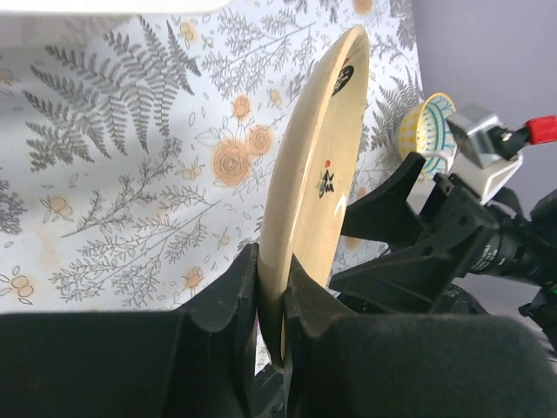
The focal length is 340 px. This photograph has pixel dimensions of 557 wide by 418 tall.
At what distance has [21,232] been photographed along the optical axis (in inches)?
9.38

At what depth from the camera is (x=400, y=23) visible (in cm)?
47.8

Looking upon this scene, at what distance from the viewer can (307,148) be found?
10.0 centimetres

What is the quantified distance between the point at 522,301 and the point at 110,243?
0.732m

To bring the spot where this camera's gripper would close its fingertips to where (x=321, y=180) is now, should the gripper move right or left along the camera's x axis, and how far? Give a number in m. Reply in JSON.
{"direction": "right", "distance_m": 0.032}

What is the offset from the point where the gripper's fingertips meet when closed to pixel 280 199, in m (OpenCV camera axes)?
(0.004, -0.022, -0.045)

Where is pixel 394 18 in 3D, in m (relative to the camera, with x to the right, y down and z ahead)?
(0.170, -0.268, 0.468)

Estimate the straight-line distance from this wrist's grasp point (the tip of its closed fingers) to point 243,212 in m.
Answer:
0.207

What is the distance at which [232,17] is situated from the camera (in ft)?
1.040

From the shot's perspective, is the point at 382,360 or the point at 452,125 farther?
the point at 452,125

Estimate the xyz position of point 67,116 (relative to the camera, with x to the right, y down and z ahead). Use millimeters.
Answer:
(-149, -70, 246)

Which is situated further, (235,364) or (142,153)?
(142,153)

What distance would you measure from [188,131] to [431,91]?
457mm

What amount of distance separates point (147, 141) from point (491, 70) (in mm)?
503

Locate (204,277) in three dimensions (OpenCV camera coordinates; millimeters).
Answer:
(-66, 64, 336)

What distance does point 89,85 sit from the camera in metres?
0.252

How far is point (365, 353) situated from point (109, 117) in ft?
0.927

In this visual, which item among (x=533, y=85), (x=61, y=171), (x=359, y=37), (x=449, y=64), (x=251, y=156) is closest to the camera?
(x=359, y=37)

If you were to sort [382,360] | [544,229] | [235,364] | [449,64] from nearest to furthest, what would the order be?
[382,360], [235,364], [544,229], [449,64]

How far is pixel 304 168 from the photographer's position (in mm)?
101

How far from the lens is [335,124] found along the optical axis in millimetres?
191

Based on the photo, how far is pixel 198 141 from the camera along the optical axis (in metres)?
0.313

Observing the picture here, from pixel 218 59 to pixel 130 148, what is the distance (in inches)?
4.59

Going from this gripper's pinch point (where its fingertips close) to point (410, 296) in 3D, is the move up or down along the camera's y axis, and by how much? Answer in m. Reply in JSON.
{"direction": "down", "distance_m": 0.048}

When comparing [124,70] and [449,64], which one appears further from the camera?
[449,64]

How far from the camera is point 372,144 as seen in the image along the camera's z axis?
474 mm

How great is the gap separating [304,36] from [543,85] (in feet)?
1.155
